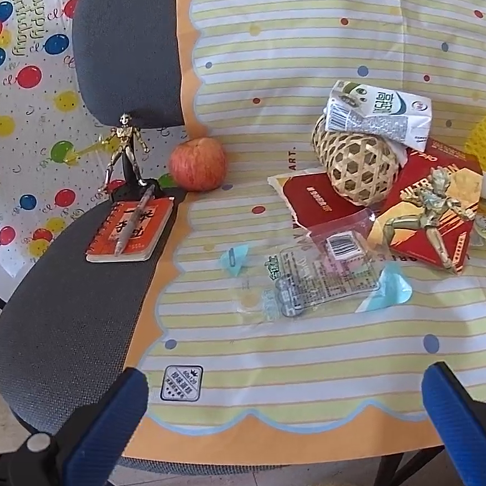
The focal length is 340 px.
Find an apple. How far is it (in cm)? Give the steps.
Pixel: (197, 163)
Opposite edges: (169, 173), (227, 158)
Size in the image = sqrt((227 - 169)^2 + (173 - 158)^2) = 60 px
Actual size ≈ 7.4 cm
Distance = focal length * actual size / size in the image = 340 * 7.4 / 60 = 41.9 cm
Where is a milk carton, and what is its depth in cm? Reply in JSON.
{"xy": [376, 113], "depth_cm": 30.2}
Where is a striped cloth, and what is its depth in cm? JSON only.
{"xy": [340, 346], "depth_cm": 23.3}
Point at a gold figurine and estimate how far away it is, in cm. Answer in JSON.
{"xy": [127, 152], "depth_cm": 39.4}
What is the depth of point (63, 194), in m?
0.562
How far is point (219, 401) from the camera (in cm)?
21.3
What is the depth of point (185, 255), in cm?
32.8
